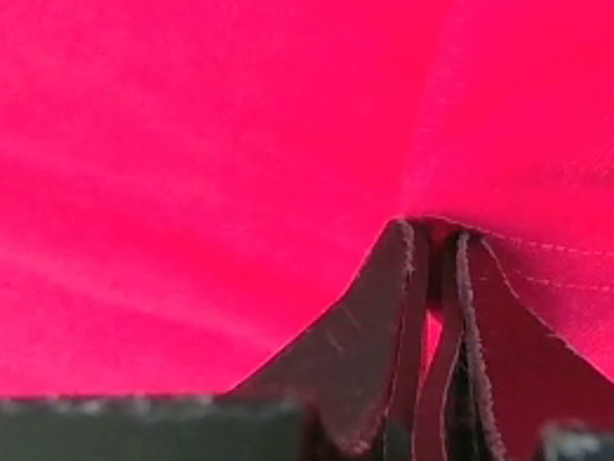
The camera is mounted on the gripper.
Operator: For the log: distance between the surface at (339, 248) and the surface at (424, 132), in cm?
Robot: Somewhere around 4.7 centimeters.
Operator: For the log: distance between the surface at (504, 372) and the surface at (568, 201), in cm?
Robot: Somewhere around 5.8 centimeters.
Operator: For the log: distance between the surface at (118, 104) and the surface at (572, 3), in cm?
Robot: Somewhere around 8.9 centimeters.
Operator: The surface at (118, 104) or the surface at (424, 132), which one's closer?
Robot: The surface at (424, 132), it seems.
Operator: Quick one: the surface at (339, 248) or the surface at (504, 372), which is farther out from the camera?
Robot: That's the surface at (339, 248).
